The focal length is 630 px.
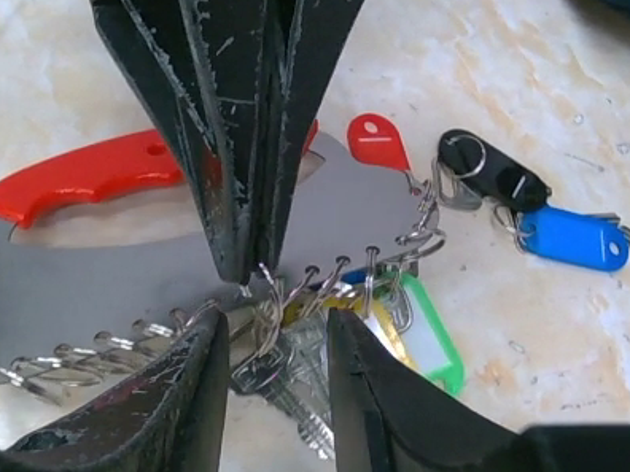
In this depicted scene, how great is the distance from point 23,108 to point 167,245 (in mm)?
88

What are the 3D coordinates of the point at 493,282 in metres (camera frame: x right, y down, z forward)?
(0.068, 0.018, 0.239)

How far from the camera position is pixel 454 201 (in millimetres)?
246

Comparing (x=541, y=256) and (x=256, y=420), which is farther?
(x=541, y=256)

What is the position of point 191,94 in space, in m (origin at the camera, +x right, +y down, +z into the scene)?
(-0.028, -0.032, 0.140)

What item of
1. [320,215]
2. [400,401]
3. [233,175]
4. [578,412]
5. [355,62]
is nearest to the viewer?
[400,401]

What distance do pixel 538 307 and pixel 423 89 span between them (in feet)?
0.331

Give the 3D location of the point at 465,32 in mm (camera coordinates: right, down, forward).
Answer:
(68, -92, 285)

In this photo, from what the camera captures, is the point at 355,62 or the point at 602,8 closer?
the point at 355,62

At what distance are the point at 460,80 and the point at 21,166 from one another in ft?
0.593

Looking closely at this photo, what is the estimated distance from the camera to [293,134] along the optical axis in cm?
13.4

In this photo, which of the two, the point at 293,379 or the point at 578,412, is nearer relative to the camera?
the point at 293,379

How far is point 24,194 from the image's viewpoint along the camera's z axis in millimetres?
193

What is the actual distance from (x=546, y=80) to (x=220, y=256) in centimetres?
20.0

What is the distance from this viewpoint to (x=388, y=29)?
0.274 m

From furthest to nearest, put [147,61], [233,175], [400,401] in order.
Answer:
[147,61]
[233,175]
[400,401]

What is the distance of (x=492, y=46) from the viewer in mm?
286

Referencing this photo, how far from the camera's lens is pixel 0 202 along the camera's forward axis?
188mm

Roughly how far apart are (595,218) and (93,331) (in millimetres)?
202

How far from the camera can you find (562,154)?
10.70 inches

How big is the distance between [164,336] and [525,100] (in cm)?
19.6

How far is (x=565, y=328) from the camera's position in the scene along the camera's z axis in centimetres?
24.0

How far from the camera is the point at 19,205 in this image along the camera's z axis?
0.624 feet
